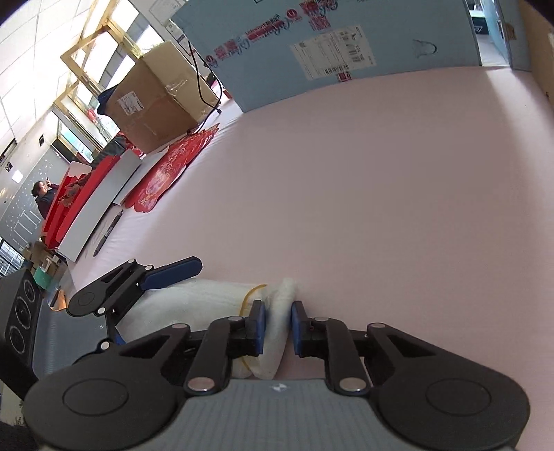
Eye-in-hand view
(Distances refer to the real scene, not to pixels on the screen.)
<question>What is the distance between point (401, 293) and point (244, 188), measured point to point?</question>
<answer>21.8 centimetres.</answer>
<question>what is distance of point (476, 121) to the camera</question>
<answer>17.3 centimetres.</answer>
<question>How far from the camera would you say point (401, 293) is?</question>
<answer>14.0 centimetres.</answer>
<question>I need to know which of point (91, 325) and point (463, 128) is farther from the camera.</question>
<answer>Point (463, 128).</answer>
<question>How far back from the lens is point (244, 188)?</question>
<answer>29.9 centimetres.</answer>
